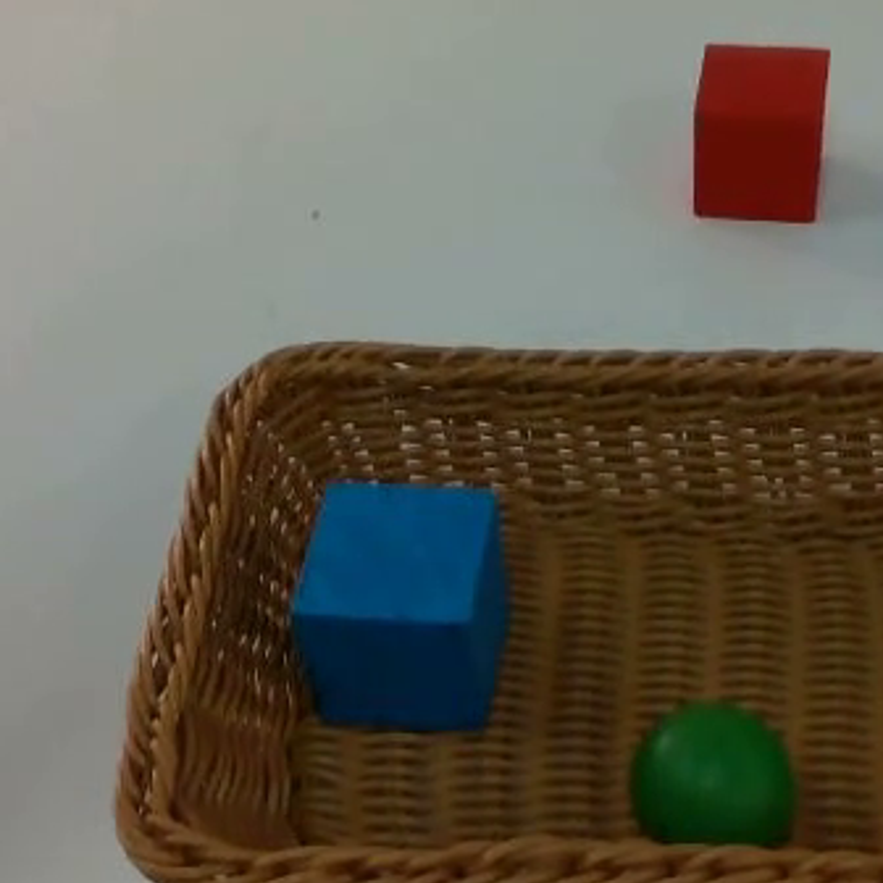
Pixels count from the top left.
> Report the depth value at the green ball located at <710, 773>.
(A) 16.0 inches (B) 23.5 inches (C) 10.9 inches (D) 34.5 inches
A
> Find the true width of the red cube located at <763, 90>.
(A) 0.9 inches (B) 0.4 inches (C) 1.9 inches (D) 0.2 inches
C
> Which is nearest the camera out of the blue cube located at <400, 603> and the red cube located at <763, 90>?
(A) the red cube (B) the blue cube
B
